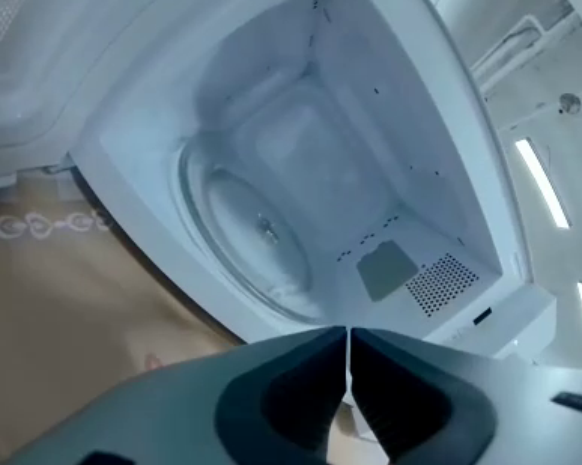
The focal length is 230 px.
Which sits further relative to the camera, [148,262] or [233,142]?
[233,142]

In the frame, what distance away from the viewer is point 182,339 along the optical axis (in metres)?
0.151

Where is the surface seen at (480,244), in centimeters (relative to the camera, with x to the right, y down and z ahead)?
(16.7, 1.3, 15.7)

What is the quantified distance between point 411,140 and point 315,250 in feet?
0.797

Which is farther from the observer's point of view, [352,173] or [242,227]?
[352,173]

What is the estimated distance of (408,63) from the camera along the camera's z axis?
0.328 feet

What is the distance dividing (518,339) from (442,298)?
0.281 feet

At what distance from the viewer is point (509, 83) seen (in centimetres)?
172.1

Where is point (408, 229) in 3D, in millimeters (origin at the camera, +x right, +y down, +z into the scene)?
(173, -4, 307)

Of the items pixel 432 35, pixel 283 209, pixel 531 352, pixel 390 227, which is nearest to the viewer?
pixel 432 35

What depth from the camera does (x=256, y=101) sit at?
318mm

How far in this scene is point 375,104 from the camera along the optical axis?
0.768 ft

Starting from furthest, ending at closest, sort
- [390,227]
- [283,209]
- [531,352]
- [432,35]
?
[283,209] → [390,227] → [531,352] → [432,35]

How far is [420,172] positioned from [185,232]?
0.257 meters

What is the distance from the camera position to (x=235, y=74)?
226mm

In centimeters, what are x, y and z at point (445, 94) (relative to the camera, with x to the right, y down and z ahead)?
(8.7, -8.4, 10.0)

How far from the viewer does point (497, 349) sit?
138 millimetres

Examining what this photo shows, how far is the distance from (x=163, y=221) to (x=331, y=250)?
12.42 inches

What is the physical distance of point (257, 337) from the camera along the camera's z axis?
0.170 metres

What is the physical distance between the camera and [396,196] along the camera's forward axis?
0.360 m

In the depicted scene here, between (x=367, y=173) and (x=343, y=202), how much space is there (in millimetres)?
66

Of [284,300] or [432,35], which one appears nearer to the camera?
[432,35]

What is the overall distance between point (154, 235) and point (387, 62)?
188 mm
